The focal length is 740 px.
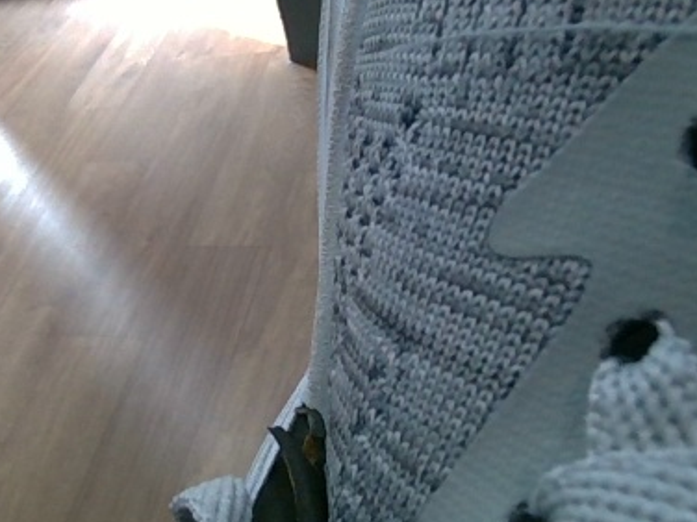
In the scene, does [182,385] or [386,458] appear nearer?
[386,458]

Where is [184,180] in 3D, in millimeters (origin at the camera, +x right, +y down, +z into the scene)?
(-219, -107, 971)

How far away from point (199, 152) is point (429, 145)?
96.5cm

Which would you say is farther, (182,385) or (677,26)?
(182,385)

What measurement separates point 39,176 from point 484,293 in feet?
3.59

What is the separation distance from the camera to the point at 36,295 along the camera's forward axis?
868mm

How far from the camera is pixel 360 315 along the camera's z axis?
0.278 ft

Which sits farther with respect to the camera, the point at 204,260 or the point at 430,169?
the point at 204,260

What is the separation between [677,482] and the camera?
63mm

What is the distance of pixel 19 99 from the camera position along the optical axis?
124.1cm

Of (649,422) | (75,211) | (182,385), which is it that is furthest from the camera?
(75,211)

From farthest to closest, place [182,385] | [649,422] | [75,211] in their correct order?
[75,211], [182,385], [649,422]

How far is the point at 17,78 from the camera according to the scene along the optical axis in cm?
129.8

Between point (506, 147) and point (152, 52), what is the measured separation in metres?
1.29

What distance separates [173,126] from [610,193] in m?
1.06

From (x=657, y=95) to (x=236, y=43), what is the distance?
1.22 meters

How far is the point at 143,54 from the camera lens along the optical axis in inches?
49.60

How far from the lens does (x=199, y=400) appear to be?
2.330 ft

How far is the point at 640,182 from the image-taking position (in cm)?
6.9

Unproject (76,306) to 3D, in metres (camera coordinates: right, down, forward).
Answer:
(-0.318, 0.053, 0.839)

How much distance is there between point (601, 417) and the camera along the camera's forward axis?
68mm

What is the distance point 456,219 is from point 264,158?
0.91m

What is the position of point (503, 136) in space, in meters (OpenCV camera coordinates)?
(0.015, -0.012, 0.073)
